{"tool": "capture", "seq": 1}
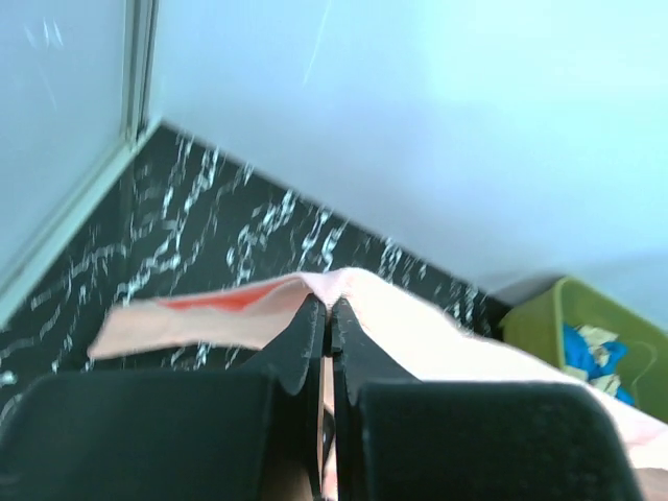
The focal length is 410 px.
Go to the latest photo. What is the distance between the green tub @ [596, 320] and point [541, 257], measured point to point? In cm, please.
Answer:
25.1 centimeters
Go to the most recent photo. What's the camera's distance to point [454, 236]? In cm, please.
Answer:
80.3 centimeters
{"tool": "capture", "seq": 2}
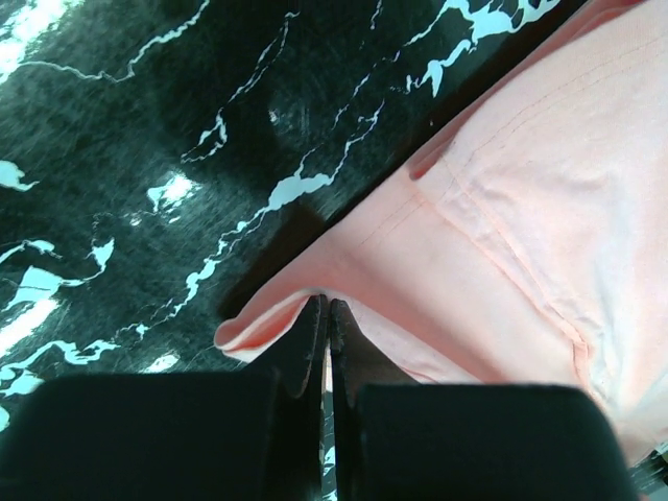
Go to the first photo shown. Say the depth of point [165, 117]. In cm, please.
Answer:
72.9 centimeters
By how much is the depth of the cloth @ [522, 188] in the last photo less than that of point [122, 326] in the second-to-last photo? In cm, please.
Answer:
36.7 centimeters
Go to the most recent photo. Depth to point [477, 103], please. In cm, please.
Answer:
16.4 centimeters
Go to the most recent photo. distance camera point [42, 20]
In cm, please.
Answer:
11.3 centimeters
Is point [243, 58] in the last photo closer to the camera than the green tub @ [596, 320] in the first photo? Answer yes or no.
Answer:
yes
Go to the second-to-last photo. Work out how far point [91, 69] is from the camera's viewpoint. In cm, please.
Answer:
51.3 centimeters
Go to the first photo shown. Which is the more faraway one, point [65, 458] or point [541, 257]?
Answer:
point [541, 257]
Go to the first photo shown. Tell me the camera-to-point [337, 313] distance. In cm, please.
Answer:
12.6 centimeters
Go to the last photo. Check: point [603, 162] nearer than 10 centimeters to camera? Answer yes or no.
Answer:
no
